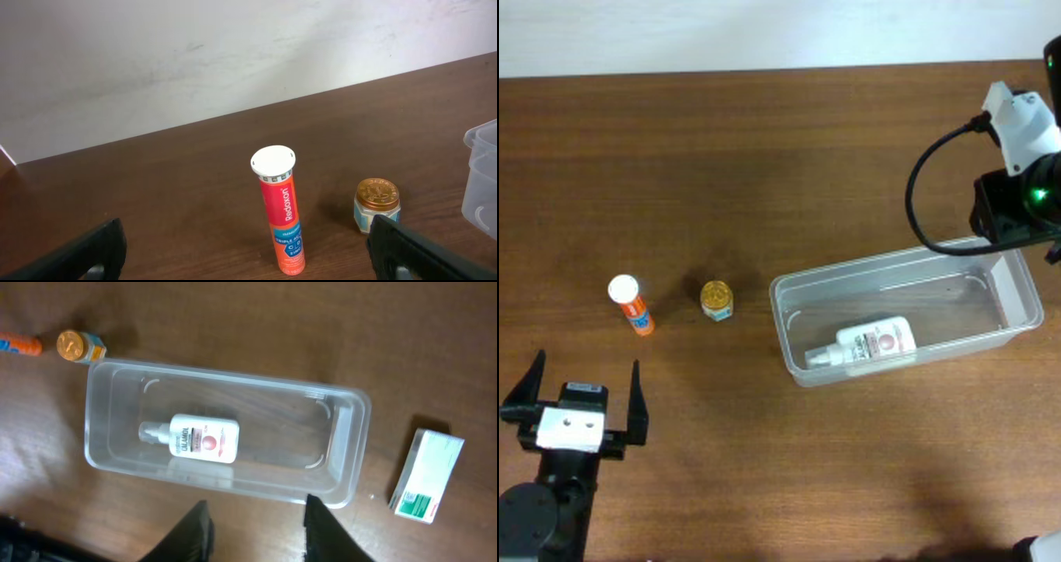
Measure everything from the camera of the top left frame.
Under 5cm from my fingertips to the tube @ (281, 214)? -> no
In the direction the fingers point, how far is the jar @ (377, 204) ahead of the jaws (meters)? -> about 0.116m
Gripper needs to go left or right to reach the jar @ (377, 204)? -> right
